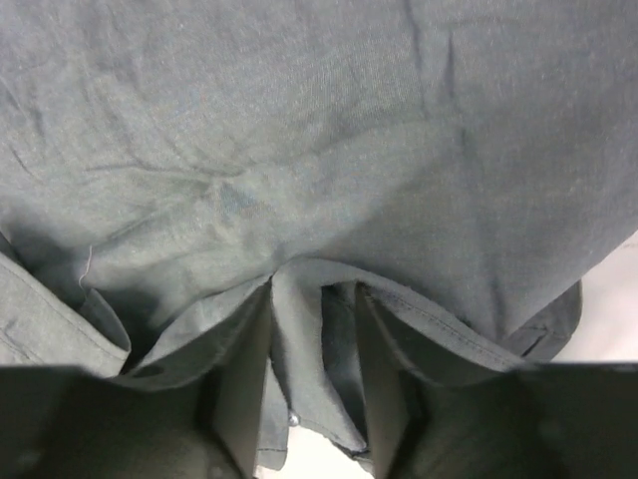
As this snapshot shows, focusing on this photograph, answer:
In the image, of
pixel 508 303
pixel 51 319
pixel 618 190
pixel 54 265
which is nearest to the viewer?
pixel 618 190

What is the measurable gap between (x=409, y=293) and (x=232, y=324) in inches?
3.00

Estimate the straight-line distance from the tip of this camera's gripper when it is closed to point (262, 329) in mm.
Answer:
36

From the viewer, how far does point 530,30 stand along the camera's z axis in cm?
13.3

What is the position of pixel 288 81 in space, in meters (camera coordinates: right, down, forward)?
(-0.011, -0.062, 0.153)

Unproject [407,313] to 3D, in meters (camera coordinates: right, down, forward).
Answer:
(0.035, 0.028, 0.151)

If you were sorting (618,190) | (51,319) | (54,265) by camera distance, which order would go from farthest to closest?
(54,265), (51,319), (618,190)

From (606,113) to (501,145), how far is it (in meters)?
0.034

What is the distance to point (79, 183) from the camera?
0.646ft

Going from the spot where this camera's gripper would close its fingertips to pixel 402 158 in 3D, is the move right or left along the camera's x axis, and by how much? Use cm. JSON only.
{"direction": "right", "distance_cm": 3.7}

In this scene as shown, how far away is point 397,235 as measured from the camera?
0.168 meters

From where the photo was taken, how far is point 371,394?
10.4 centimetres

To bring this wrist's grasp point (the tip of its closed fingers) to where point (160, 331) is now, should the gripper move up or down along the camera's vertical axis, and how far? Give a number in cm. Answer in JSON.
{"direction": "down", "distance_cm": 3.5}

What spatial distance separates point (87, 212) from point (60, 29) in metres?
0.087

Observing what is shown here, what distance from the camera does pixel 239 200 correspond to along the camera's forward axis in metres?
0.185

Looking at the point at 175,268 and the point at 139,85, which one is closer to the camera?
the point at 139,85

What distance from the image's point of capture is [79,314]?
0.225m

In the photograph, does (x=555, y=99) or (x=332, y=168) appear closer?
(x=555, y=99)

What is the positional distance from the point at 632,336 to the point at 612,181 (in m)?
0.102

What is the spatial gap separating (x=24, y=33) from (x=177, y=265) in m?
0.126

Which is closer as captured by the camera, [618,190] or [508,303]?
[618,190]

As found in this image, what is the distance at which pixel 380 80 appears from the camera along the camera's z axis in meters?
0.147

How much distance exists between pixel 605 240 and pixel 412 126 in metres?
0.085

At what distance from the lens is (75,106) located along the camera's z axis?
0.591ft

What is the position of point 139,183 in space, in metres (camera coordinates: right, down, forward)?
(-0.086, -0.028, 0.188)

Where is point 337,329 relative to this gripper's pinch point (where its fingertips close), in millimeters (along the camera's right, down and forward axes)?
(11, 19, 27)

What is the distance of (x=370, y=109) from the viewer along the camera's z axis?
153mm
